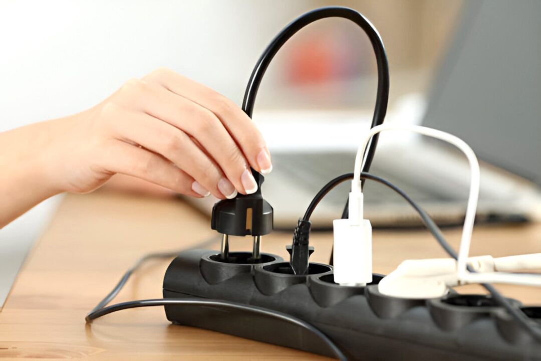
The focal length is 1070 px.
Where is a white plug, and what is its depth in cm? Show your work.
Location: (353, 243)
Edge pixels: (351, 285), (354, 179)
Apparent span = √((354 − 351)² + (285 − 179)²) = 106 px
Actual span ≈ 6.9 cm
Distance = focal length × actual span ÷ apparent span = 1070 × 6.9 ÷ 106 = 69.7 cm
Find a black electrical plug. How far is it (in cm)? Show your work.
Location: (244, 218)
Edge pixels: (222, 258), (263, 177)
Apparent span = √((263 − 222)² + (258 − 177)²) = 91 px
Actual span ≈ 6.5 cm
Distance = focal length × actual span ÷ apparent span = 1070 × 6.5 ÷ 91 = 76.4 cm
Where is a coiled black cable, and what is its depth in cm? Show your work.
Location: (307, 21)
Edge pixels: (268, 45), (388, 84)
Apparent span = √((388 − 268)² + (84 − 45)²) = 126 px
Actual span ≈ 9.3 cm
Distance = focal length × actual span ÷ apparent span = 1070 × 9.3 ÷ 126 = 79.0 cm
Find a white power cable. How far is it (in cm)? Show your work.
Location: (472, 185)
Edge pixels: (386, 124), (473, 222)
Apparent span = √((473 − 386)² + (222 − 124)²) = 131 px
Actual span ≈ 8.0 cm
Distance = focal length × actual span ÷ apparent span = 1070 × 8.0 ÷ 131 = 65.3 cm
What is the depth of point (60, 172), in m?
1.010
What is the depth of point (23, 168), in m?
1.084
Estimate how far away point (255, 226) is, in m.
0.758
